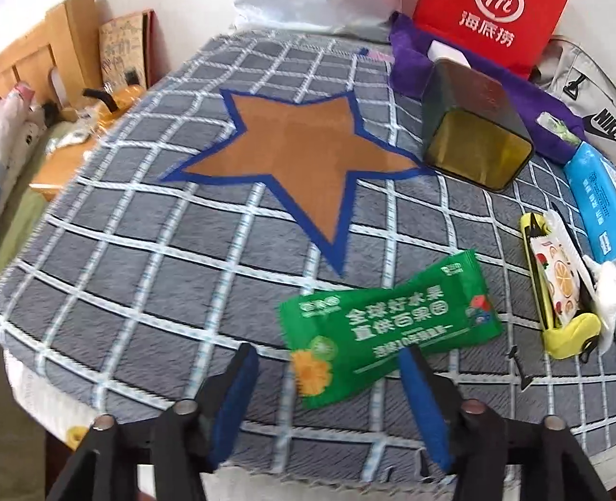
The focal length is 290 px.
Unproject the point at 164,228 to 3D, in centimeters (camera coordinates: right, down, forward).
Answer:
(-8.4, -1.4, 15.8)

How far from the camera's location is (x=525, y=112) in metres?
0.32

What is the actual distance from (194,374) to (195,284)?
0.154 ft

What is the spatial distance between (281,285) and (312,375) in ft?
0.16

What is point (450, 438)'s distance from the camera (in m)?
0.06

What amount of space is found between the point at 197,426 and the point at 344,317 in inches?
3.57

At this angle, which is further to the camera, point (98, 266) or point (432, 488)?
point (98, 266)

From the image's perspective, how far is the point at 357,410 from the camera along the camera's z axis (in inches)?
4.77

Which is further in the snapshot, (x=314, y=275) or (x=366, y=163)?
(x=366, y=163)

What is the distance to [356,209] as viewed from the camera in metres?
0.18

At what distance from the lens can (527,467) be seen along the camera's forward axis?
0.05 m

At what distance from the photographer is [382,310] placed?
145 millimetres

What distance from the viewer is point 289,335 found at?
138mm

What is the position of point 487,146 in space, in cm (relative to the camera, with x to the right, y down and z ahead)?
(13.1, -8.1, 18.0)

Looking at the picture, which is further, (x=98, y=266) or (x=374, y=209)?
(x=374, y=209)

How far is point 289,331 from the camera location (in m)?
0.14

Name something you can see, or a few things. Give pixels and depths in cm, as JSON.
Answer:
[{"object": "packet", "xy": [389, 321], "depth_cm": 14.3}]

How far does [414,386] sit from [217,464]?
0.227ft
